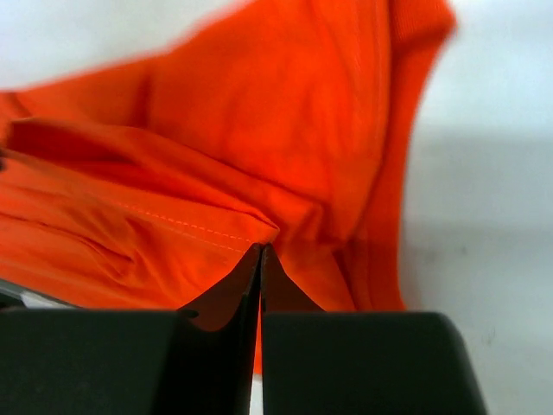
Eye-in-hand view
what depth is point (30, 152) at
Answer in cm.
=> 20.0 centimetres
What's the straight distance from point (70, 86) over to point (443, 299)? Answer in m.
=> 0.273 metres
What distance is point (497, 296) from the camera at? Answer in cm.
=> 16.6 centimetres
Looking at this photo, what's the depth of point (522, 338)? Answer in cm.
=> 16.9 centimetres
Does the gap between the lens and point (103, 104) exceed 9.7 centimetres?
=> yep
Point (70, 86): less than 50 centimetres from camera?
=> yep
